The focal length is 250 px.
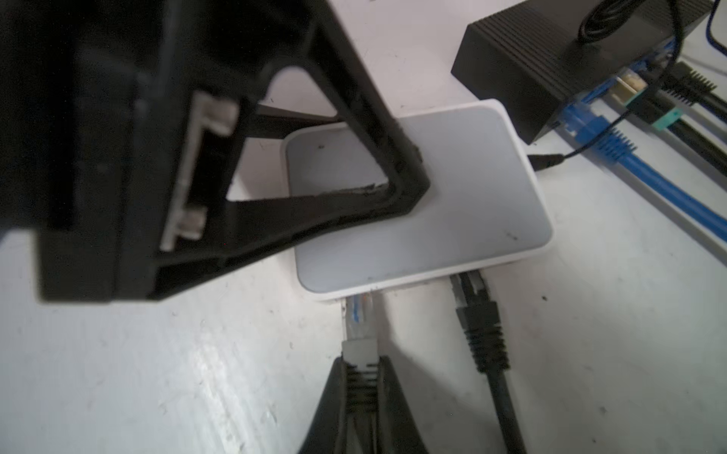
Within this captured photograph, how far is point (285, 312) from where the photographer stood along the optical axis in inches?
4.26

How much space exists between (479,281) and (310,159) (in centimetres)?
8.2

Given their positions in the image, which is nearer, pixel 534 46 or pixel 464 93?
pixel 534 46

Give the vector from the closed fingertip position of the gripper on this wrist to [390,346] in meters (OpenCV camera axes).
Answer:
(0.013, -0.004, 0.009)

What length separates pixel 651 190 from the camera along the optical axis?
13.2 centimetres

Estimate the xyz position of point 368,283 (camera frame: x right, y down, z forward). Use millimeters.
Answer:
(3, 20, 91)

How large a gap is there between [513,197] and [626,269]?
0.218 feet

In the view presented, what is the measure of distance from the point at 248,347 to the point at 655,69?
0.255 meters

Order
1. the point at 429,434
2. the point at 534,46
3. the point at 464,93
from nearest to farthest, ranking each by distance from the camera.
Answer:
the point at 429,434 → the point at 534,46 → the point at 464,93

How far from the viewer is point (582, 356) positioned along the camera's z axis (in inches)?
4.00

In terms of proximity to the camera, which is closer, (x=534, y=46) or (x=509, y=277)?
(x=509, y=277)

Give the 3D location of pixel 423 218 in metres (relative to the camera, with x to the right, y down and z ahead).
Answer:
(0.024, -0.002, 0.100)

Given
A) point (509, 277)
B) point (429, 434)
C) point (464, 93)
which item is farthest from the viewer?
point (464, 93)

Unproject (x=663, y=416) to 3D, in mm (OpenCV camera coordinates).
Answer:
(111, 67, 94)

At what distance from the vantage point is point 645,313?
108 millimetres

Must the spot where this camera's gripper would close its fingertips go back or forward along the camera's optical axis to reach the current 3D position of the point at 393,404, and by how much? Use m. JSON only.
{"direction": "back", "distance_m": 0.024}

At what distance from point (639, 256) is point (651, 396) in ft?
0.181

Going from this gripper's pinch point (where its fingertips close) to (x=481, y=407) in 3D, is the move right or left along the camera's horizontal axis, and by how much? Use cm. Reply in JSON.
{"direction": "right", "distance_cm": 4.6}

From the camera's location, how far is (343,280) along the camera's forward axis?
9.2 centimetres

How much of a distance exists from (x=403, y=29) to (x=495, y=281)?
6.83 inches

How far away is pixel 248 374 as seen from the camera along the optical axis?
9.9 cm

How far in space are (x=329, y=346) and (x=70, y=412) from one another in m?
0.097

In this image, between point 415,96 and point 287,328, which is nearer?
point 287,328

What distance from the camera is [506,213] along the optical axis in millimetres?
101

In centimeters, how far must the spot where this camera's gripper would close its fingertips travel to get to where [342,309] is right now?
2.3

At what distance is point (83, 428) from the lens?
9.3cm

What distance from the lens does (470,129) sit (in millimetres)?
116
